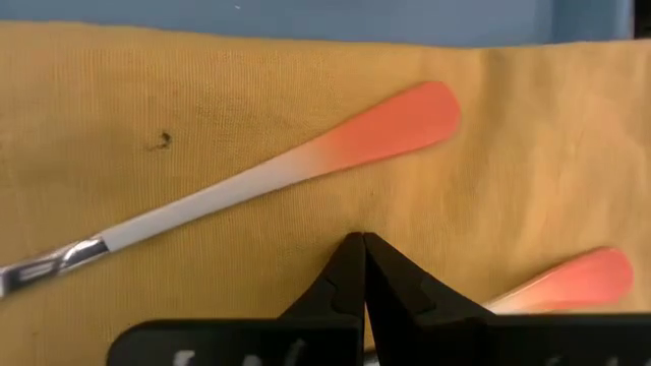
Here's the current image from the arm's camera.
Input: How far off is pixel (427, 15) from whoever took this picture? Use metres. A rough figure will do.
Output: 0.12 metres
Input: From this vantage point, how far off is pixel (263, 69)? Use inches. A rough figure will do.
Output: 4 inches
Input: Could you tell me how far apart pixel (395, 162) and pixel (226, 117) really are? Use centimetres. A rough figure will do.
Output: 6 centimetres
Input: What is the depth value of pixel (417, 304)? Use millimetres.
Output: 62 millimetres
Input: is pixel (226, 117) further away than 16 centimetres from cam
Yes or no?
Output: no
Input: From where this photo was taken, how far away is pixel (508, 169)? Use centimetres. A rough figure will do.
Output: 12 centimetres
